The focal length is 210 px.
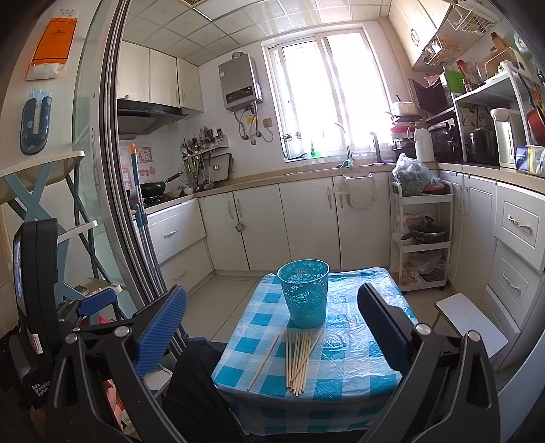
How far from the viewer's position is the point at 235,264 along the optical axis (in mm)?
1735

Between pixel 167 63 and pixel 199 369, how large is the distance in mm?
2308

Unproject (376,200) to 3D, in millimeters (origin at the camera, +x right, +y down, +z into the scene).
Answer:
(659, -172, 1214)

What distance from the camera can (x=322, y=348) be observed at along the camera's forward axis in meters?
0.431

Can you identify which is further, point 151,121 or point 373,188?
point 151,121

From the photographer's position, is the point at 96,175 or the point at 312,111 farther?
the point at 312,111

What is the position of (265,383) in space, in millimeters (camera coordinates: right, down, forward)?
(-15, 328, 354)

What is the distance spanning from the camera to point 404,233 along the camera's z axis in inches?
40.30

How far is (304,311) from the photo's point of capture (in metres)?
0.495

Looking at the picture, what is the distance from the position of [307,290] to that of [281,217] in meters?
1.025

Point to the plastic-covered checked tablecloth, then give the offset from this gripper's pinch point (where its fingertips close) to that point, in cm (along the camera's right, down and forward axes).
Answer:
(361, 344), offset (20.8, 23.9, 27.7)

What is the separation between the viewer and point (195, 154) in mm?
1947

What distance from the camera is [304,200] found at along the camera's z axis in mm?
1380

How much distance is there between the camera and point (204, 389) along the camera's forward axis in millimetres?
326

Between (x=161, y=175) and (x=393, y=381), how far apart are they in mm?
2306

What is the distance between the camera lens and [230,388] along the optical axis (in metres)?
0.345

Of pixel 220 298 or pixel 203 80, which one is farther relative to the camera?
pixel 203 80

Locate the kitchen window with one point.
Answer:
[327, 92]

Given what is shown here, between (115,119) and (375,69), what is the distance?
82.27 inches
